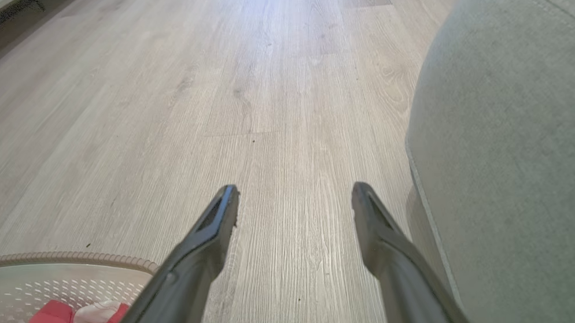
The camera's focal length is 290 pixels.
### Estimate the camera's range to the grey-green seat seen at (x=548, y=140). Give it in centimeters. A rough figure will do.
Around 16 cm.

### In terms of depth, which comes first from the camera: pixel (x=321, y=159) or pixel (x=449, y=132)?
Pixel (x=449, y=132).

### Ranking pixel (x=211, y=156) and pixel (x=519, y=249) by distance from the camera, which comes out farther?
Pixel (x=211, y=156).

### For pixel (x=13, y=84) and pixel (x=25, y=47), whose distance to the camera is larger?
Pixel (x=25, y=47).

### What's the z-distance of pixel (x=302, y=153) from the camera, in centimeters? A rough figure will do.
Around 59 cm.

